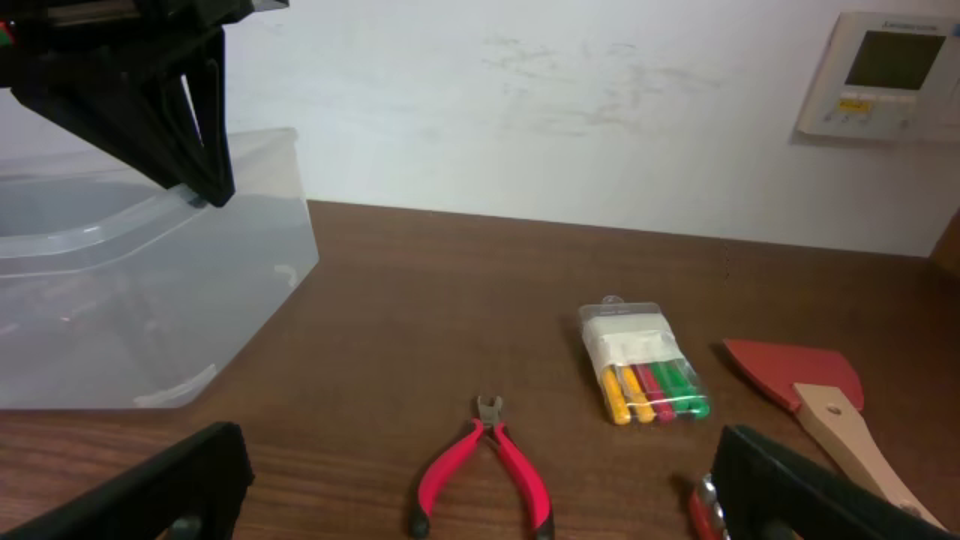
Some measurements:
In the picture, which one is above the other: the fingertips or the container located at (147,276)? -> The container located at (147,276) appears above the fingertips in the picture.
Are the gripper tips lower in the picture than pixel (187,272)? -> Yes.
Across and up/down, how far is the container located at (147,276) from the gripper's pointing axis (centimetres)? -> To center the container located at (147,276) on the tool axis, the gripper moves 14.8 cm to the left and 2.2 cm down.
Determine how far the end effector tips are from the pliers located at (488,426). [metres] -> The Euclidean distance from the gripper fingertips to the pliers located at (488,426) is 0.225 m.
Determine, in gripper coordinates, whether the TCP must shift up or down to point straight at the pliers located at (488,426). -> In gripper coordinates, pointing straight at the pliers located at (488,426) requires the gripper to move down.
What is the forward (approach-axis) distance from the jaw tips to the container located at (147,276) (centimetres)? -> The remaining forward travel before the fingers are even with the container located at (147,276) is 12.3 cm.
